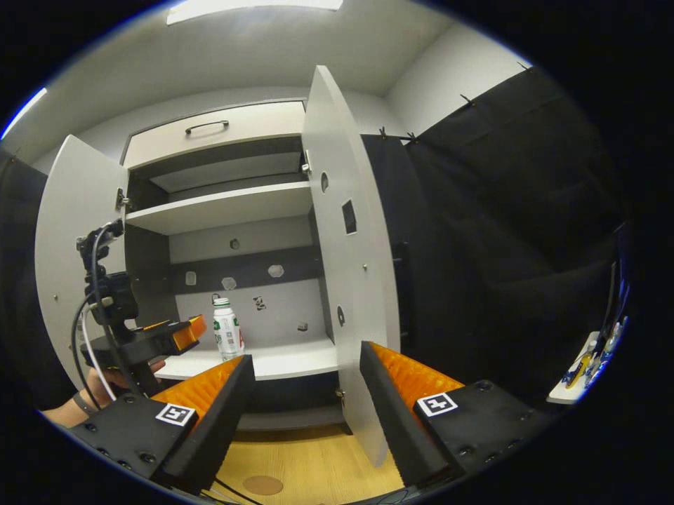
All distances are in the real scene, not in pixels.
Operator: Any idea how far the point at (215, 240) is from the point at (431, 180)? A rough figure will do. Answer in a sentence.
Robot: A string stretched from the point at (215, 240) to the point at (431, 180) would measure 115 centimeters.
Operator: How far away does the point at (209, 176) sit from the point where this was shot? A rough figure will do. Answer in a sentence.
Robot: The distance from the camera to the point at (209, 176) comes out to 61 centimeters.
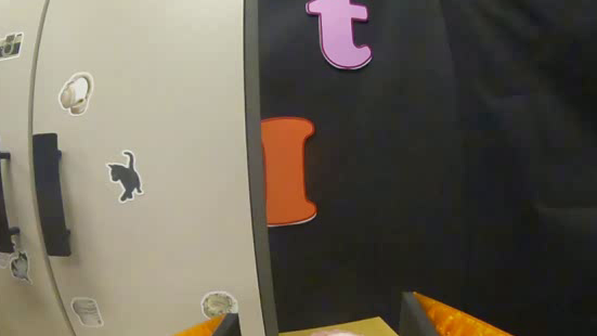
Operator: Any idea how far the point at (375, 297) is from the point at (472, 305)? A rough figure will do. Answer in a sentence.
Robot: A string stretched from the point at (375, 297) to the point at (472, 305) would measure 37 centimeters.
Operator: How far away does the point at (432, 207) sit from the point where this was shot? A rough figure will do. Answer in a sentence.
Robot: The distance from the camera to the point at (432, 207) comes out to 108 centimeters.
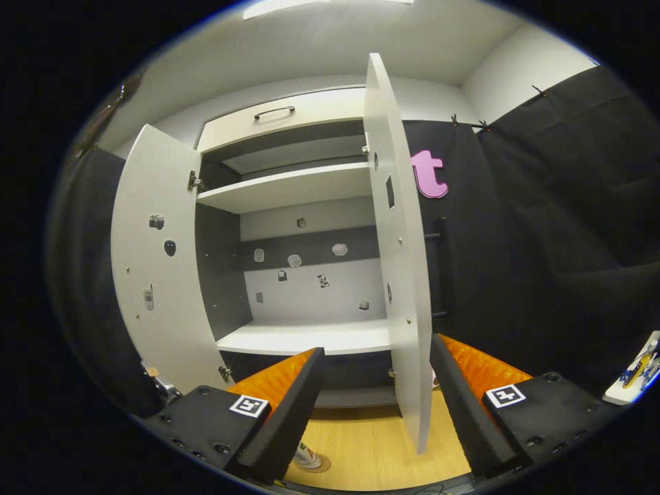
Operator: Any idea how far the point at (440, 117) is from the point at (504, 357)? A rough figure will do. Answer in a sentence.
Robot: A string stretched from the point at (440, 117) to the point at (504, 357) would measure 172 centimeters.
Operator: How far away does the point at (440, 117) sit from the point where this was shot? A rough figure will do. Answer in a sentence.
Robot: The distance from the camera to the point at (440, 117) comes out to 103 centimeters.
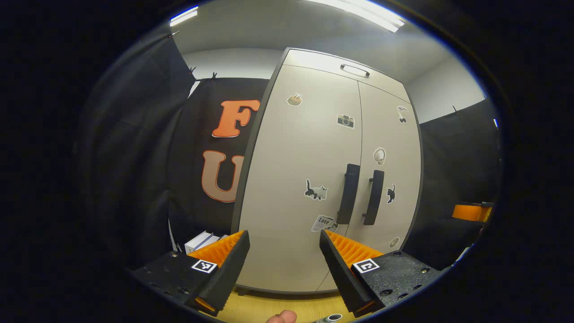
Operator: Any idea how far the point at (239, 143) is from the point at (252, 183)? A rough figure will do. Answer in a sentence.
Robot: A string stretched from the point at (239, 143) to the point at (252, 183) would measure 56 centimeters.
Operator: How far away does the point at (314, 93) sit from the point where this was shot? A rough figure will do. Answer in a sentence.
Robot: The distance from the camera to the point at (314, 93) comes out to 34 centimeters.
